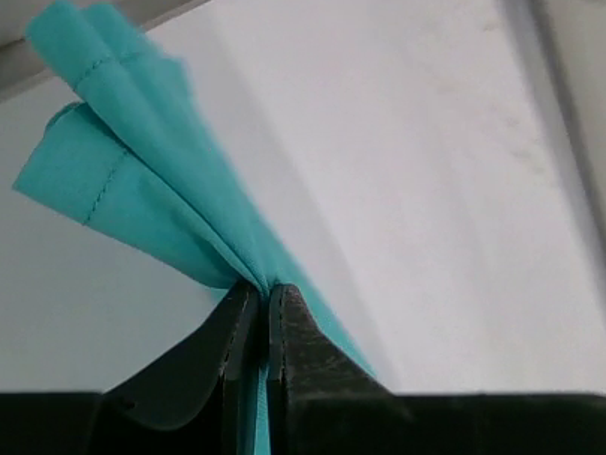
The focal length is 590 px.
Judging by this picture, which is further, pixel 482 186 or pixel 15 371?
pixel 482 186

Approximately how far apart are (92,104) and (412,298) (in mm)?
317

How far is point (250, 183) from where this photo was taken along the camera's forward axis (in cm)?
33.9

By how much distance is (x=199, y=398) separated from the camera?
0.08 m

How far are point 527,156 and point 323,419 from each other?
0.47m

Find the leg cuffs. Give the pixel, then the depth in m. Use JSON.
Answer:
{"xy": [126, 183], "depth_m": 0.132}

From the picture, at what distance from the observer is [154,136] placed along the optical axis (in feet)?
0.43

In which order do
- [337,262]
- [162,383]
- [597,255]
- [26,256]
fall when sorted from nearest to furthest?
[162,383] → [26,256] → [337,262] → [597,255]

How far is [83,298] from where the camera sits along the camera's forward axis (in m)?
0.29

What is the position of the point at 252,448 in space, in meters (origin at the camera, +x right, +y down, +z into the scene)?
(-0.010, 0.042, 0.110)

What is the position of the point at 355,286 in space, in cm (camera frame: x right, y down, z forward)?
(3.4, 3.8, 38.3)

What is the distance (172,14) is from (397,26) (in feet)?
0.51

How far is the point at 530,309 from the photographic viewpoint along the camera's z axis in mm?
480

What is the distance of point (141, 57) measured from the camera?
0.435 feet

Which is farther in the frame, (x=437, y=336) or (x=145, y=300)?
(x=437, y=336)

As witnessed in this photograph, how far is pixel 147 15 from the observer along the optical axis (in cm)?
31.2

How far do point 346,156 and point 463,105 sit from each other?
112 millimetres

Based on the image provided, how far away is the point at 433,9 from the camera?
0.41 metres
